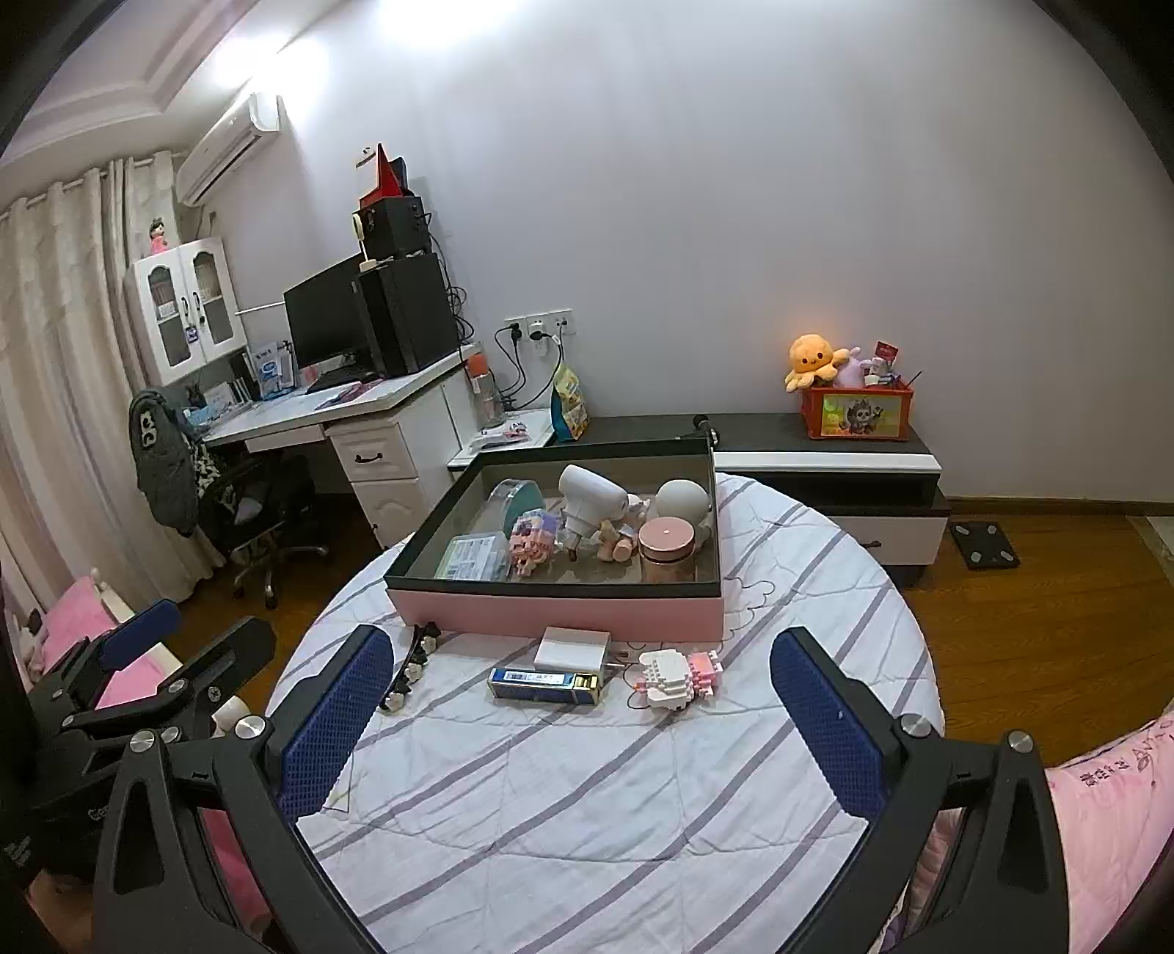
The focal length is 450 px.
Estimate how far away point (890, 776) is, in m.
0.053
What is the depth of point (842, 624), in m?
0.291
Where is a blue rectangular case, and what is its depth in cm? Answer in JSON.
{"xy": [545, 683], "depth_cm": 29.3}
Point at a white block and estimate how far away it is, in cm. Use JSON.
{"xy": [573, 650], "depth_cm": 31.1}
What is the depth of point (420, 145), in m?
1.149
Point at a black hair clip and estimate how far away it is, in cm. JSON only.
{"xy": [409, 665], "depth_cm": 32.5}
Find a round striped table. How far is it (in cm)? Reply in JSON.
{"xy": [588, 793], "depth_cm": 23.1}
